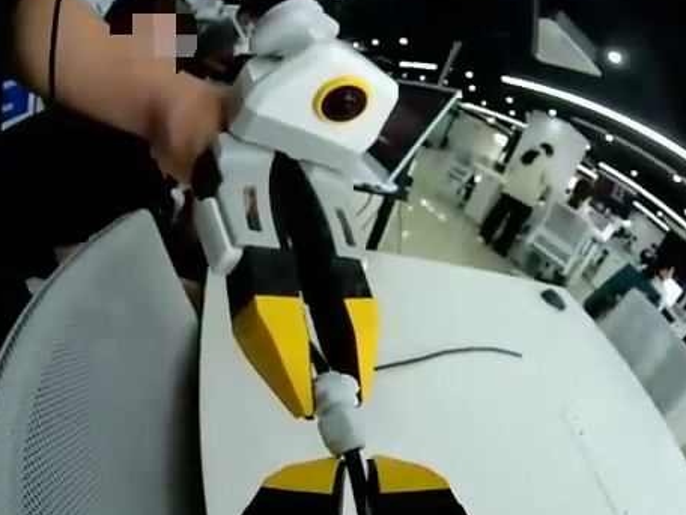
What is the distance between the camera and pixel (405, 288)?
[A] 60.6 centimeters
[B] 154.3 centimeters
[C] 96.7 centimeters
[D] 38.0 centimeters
[A] 60.6 centimeters

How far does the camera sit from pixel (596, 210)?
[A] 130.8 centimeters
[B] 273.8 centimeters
[B] 273.8 centimeters

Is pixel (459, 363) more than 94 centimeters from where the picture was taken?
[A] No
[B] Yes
[A] No

